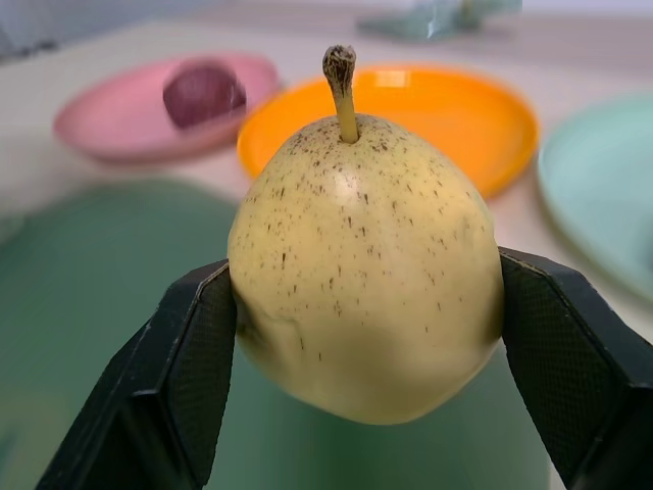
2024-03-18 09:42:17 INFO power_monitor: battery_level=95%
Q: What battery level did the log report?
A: 95%
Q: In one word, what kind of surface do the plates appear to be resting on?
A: Table
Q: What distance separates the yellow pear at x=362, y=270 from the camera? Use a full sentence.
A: As far as I can tell, the yellow pear at x=362, y=270 is 7.4 cm from the camera.
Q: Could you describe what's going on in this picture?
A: A pale yellow, speckled pear with a short stem is held between two dark gripper fingers. Behind it, out of focus, are an orange plate, a pink dish with a dark reddish-purple item in it, and a pale aqua plate. A large dark green surface lies below the pear.
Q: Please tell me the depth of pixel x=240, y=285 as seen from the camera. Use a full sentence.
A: Pixel x=240, y=285 has a depth from the camera of 8.5 cm.
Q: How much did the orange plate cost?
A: Can't tell from the photo.
